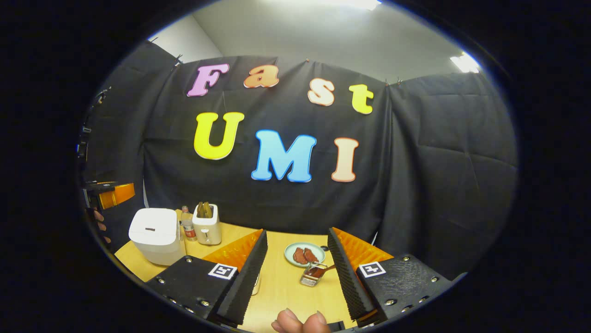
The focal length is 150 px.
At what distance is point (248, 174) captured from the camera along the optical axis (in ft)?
2.559

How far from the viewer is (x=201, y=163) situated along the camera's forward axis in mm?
710

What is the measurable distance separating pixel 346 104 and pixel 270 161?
643 millimetres

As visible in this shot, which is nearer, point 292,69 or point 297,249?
point 297,249

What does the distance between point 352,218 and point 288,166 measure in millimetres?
587

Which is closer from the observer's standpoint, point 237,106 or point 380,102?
point 237,106

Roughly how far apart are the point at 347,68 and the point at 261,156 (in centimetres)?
101.1

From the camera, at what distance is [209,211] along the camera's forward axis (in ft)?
1.893

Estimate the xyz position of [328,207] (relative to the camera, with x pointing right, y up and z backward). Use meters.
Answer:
(0.195, -0.268, -0.882)

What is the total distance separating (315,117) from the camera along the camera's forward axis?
0.821 metres

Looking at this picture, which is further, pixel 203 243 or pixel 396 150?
pixel 396 150

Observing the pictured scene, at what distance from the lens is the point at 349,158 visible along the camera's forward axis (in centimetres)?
86.7

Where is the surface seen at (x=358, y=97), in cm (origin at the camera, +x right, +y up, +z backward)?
(42.2, 56.0, -85.8)

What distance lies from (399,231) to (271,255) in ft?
2.375

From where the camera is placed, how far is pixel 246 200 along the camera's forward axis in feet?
2.623

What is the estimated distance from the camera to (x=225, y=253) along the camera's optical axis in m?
0.087

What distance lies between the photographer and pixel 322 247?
2.238ft

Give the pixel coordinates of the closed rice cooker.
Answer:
(154, 233)
